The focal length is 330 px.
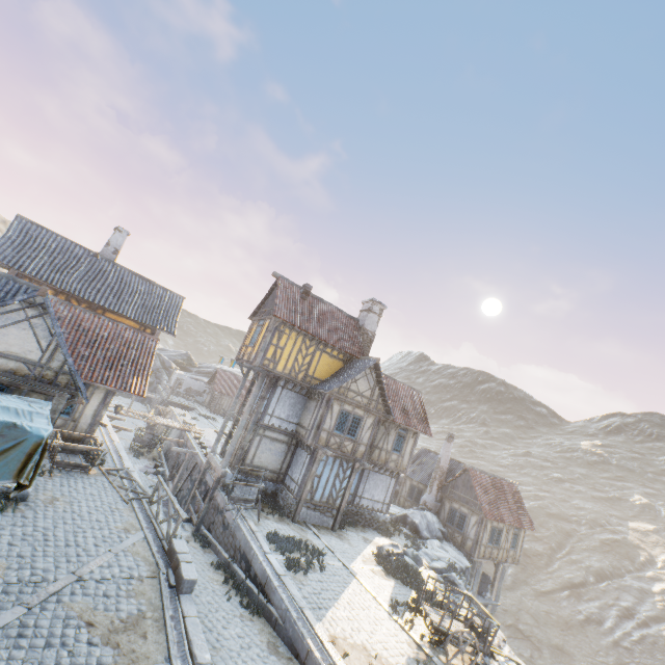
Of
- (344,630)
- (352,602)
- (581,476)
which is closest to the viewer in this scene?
(344,630)

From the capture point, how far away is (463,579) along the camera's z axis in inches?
782

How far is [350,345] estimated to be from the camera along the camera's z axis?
22234 mm

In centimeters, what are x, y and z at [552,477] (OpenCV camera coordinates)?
(4763, 3141, 7206)

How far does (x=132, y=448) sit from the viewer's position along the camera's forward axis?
96.3ft

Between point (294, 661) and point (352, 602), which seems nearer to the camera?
point (294, 661)

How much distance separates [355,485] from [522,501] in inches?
708

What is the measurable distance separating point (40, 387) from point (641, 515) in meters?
87.6

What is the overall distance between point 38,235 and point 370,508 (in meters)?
26.5

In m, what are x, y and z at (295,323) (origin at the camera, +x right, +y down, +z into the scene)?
(-2.18, -0.52, 19.61)

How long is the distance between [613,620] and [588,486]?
136ft

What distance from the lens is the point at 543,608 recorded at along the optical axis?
38000mm

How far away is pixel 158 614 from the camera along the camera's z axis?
27.1 feet

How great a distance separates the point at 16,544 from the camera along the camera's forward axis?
8.70 m

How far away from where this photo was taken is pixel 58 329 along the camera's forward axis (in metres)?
10.7

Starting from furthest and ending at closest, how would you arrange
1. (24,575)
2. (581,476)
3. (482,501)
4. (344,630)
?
(581,476)
(482,501)
(344,630)
(24,575)

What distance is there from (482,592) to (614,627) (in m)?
22.8

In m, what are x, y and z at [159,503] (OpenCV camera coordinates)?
(-6.61, 6.53, 12.70)

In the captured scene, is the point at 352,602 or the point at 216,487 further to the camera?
the point at 216,487

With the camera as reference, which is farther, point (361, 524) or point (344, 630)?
point (361, 524)

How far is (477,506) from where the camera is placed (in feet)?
84.3

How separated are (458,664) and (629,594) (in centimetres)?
4699

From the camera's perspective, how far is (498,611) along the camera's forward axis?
1448 inches
